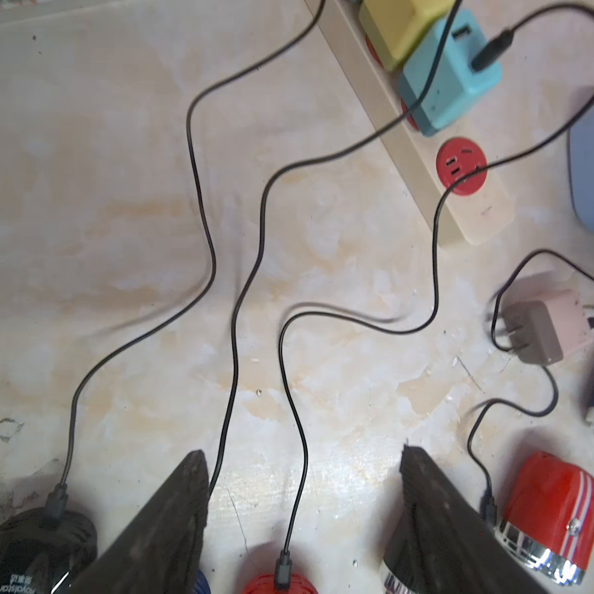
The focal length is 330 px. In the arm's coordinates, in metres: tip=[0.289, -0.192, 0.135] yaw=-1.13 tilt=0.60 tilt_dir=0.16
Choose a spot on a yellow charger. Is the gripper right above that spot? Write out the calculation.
Yellow charger: at (397, 25)
Spot straight below the gripper: (265, 390)
Gap right in the image ≈ 0.067 m
Gap up in the image ≈ 0.193 m
Image right, in the arm's axes = (cos(yaw), sin(yaw)) = (cos(-1.13), sin(-1.13)) = (0.427, -0.904)
Image up, in the arm's axes = (-sin(yaw), cos(yaw)) = (0.904, 0.427)
Move = gap right · image right + gap up · image up = 0.067 · (0.427, -0.904) + 0.193 · (0.904, 0.427) = (0.203, 0.022) m
New position = tip + move = (0.289, -0.192) + (0.203, 0.022) = (0.492, -0.170) m
Length of the move = √(0.203² + 0.022²) = 0.204 m
Lined up (within 0.02 m)? 0.204 ≥ 0.02, so no
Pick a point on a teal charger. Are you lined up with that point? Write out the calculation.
Teal charger: at (445, 82)
Spot straight below the gripper: (265, 390)
Gap right in the image ≈ 0.089 m
Gap up in the image ≈ 0.158 m
Image right, in the arm's axes = (cos(yaw), sin(yaw)) = (cos(-1.13), sin(-1.13)) = (0.427, -0.904)
Image up, in the arm's axes = (-sin(yaw), cos(yaw)) = (0.904, 0.427)
Move = gap right · image right + gap up · image up = 0.089 · (0.427, -0.904) + 0.158 · (0.904, 0.427) = (0.181, -0.013) m
New position = tip + move = (0.289, -0.192) + (0.181, -0.013) = (0.470, -0.205) m
Length of the move = √(0.181² + (-0.013)²) = 0.181 m
Lined up (within 0.02 m)? 0.181 ≥ 0.02, so no
